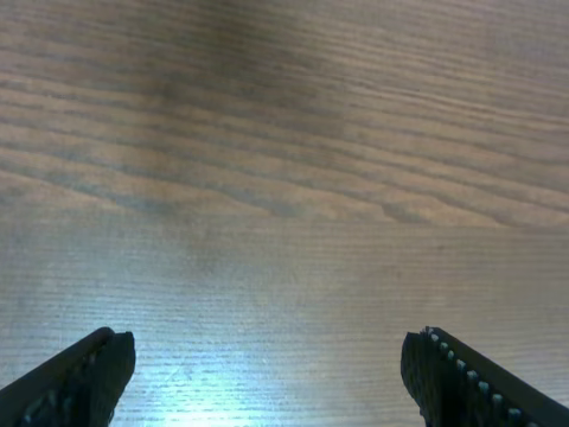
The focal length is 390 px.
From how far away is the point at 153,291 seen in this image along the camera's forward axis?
8.93 inches

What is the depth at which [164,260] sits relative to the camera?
0.229 m

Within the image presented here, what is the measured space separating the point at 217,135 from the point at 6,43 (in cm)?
12.6

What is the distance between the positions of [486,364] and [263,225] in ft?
0.590

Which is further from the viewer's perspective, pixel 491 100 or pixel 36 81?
pixel 491 100

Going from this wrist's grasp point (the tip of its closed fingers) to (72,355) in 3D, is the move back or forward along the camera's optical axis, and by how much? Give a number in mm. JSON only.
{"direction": "back", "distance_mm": 20}

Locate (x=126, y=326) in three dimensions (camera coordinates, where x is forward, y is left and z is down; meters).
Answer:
(0.223, 0.093, 0.067)

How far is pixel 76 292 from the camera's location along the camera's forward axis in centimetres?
21.5

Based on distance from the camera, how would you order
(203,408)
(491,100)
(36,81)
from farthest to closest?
(491,100)
(203,408)
(36,81)

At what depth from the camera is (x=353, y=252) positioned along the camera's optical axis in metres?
0.262

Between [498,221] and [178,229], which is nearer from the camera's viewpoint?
[178,229]

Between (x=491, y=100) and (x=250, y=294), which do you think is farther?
(x=491, y=100)

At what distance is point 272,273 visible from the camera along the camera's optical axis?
24.7 centimetres

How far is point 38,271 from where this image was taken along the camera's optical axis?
210 mm

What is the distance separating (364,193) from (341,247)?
0.130ft

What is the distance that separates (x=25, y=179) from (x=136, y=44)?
0.101 meters

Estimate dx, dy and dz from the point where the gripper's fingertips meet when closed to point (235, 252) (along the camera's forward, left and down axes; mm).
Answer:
(145, 27, -10)

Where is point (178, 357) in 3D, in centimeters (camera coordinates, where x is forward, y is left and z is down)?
(23.1, 6.5, 8.8)

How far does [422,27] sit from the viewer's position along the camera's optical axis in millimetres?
277

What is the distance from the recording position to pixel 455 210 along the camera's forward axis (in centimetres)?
28.4

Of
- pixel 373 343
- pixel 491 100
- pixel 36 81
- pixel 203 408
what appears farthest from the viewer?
pixel 491 100

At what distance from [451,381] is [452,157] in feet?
0.766

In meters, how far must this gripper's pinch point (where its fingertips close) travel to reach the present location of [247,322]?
0.152

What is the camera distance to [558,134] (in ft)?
1.016

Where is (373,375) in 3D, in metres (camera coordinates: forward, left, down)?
(0.266, -0.061, 0.111)

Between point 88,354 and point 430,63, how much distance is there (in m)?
0.283

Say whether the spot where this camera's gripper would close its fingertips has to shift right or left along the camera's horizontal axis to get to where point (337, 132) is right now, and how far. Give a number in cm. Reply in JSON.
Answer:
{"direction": "right", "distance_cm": 3.9}
